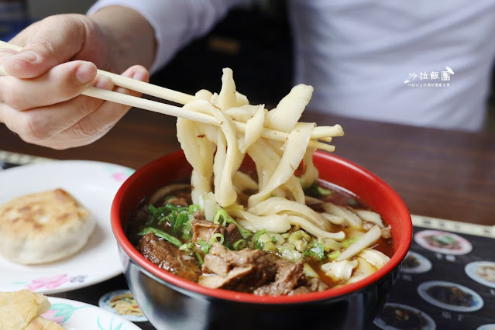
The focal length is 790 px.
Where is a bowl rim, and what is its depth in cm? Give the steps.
Location: (252, 297)
Opposite edges: (118, 243), (406, 252)
Apparent size = sqrt((406 - 118)**2 + (252 - 243)**2) = 288 px
Actual size ~ 17.8 cm
Distance from the camera = focal length * actual size / apparent size = 790 * 17.8 / 288 = 48.8 cm
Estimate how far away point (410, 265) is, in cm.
65.6
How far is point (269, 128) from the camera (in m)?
0.570
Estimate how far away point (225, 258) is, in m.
0.512
